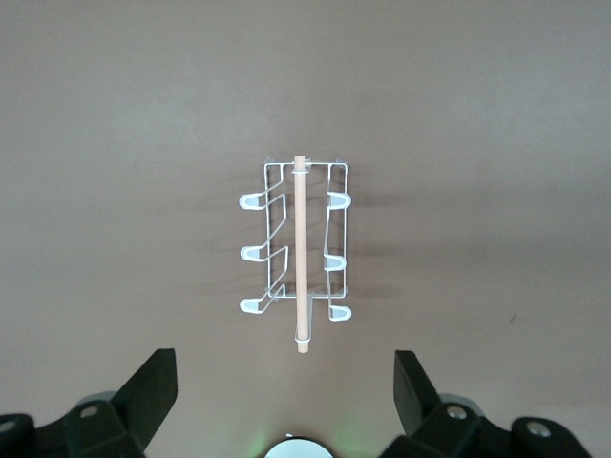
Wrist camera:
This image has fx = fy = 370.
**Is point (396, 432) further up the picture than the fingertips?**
No.

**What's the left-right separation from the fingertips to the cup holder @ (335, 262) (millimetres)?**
Approximately 44 mm right.

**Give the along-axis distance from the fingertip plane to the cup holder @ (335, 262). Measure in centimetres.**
30.5 cm.

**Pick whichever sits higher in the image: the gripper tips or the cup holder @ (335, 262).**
The cup holder @ (335, 262) is higher in the image.

